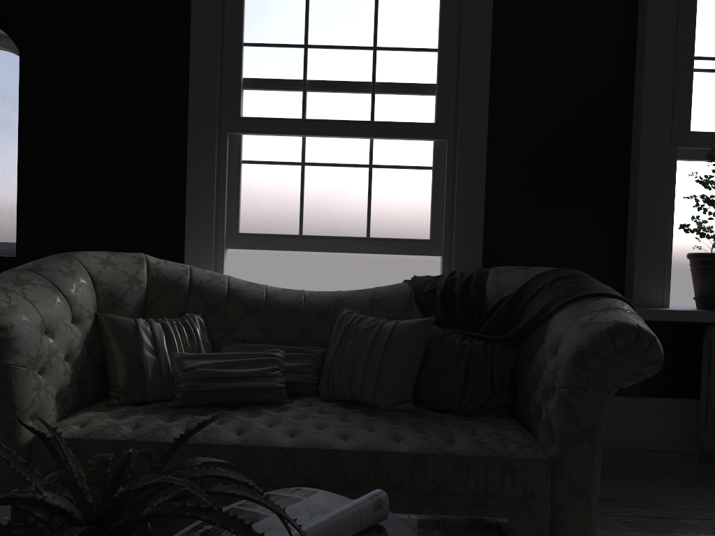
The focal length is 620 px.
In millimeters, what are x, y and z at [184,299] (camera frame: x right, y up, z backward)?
(-910, -102, -3261)

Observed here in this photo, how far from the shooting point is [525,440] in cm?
248

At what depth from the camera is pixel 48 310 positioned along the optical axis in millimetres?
2647

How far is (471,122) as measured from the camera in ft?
12.4

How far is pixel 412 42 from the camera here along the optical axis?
3.83 meters

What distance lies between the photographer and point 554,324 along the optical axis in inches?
104

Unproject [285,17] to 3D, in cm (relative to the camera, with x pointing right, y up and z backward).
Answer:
(-45, 163, -384)

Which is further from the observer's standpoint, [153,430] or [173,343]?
[173,343]

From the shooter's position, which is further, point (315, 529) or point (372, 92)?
point (372, 92)

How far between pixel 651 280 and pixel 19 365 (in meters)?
3.43

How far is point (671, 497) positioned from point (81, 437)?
9.15ft

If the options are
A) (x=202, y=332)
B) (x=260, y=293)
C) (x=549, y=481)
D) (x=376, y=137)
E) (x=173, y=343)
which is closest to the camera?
(x=549, y=481)

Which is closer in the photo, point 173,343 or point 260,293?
point 173,343

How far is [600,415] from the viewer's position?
228 cm

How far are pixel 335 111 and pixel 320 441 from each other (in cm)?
223

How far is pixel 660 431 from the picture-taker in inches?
155

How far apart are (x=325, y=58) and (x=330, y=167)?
2.18 ft

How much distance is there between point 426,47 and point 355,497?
9.00ft

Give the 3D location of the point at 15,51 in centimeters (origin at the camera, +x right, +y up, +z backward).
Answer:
(-235, 157, -425)

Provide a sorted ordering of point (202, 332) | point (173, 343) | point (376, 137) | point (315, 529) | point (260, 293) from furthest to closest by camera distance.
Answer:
1. point (376, 137)
2. point (260, 293)
3. point (202, 332)
4. point (173, 343)
5. point (315, 529)

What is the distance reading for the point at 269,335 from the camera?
326 centimetres

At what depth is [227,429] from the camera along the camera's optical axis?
8.10ft

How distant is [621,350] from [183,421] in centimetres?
173
